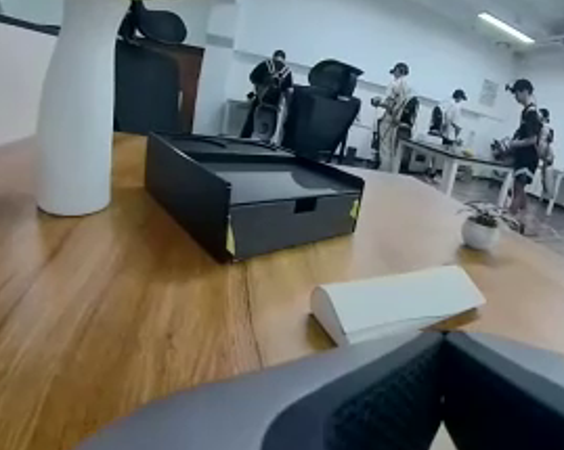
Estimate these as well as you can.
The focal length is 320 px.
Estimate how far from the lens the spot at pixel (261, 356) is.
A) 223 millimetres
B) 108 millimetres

A)

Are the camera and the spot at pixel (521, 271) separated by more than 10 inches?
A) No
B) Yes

B)

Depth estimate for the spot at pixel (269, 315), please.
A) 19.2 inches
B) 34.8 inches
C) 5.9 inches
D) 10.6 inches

D)

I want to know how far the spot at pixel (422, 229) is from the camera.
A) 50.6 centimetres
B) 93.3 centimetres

A)

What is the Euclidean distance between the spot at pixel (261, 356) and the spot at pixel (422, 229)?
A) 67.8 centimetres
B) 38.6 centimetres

B)

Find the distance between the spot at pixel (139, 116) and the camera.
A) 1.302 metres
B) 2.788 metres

A)

